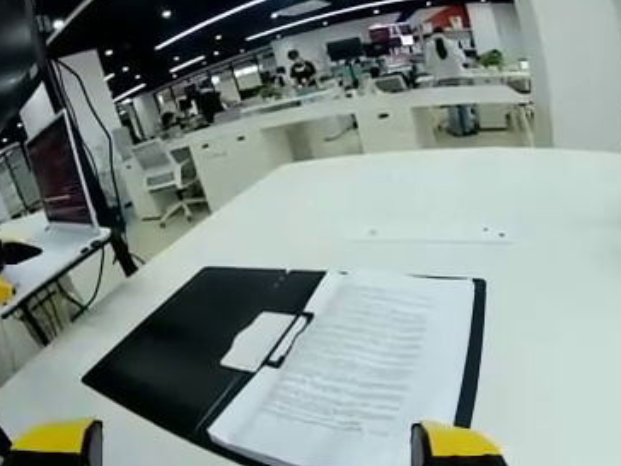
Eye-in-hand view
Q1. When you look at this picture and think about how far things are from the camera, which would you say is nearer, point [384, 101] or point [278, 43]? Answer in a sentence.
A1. The closer one is point [384, 101].

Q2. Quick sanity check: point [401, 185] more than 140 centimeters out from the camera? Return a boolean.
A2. false

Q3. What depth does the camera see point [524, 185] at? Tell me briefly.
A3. Maybe 70.5 centimeters.

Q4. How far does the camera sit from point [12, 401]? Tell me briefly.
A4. Roughly 37.6 centimeters.

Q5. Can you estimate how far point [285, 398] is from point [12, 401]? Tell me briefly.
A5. Roughly 45.4 centimeters.

